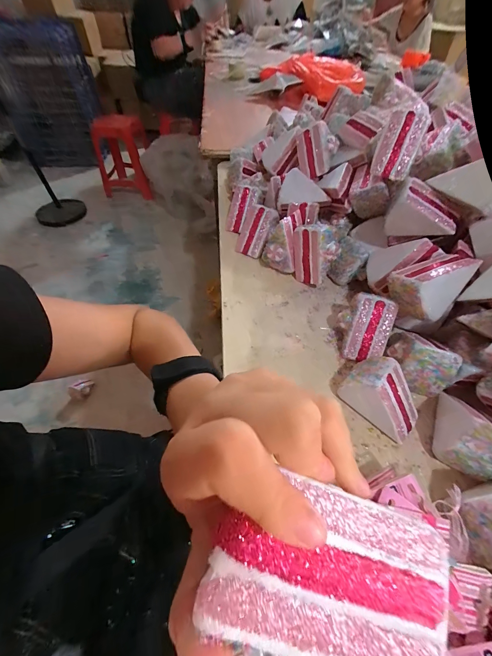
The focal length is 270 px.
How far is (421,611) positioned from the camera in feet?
0.290

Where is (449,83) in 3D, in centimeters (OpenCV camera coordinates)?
(38.2, -45.8, 49.7)

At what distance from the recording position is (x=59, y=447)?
1.135ft

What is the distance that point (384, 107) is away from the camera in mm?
462

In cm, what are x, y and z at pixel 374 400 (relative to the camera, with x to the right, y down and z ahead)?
(13.6, 7.6, 28.1)

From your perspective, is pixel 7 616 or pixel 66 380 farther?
pixel 66 380

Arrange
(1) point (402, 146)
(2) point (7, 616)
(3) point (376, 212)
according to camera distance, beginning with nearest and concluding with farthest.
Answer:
(2) point (7, 616)
(1) point (402, 146)
(3) point (376, 212)

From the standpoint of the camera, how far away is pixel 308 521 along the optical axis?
8.2cm

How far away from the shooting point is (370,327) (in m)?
0.346

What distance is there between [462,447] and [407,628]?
9.34 inches

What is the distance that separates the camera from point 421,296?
299mm

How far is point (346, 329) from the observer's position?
358 millimetres

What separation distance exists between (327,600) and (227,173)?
745 mm

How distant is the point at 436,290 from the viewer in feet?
0.978

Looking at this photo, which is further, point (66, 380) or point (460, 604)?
point (66, 380)

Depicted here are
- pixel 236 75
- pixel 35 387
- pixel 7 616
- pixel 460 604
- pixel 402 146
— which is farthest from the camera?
pixel 236 75

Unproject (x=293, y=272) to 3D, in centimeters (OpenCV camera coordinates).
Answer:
(8.0, -9.3, 44.4)

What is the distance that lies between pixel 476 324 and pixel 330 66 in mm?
1360

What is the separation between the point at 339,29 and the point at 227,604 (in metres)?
2.832

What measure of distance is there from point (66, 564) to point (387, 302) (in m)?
0.449

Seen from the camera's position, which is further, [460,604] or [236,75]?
[236,75]

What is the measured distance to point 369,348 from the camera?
34.9 centimetres

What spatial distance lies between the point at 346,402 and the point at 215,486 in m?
0.275
